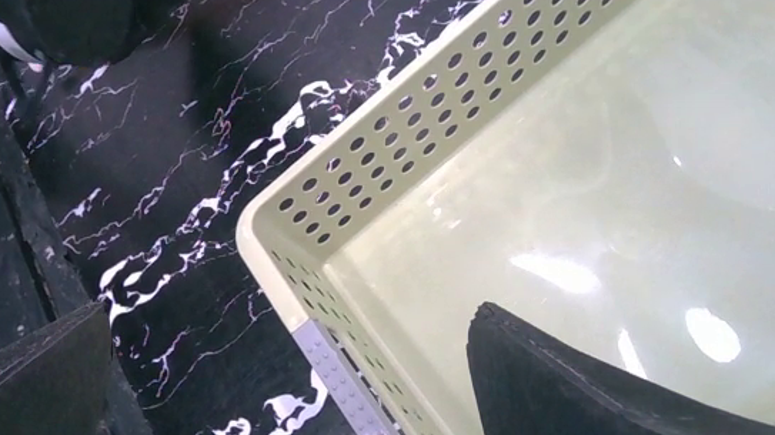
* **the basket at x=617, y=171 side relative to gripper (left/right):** Right.
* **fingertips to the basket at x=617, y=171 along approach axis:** 13.9 centimetres.
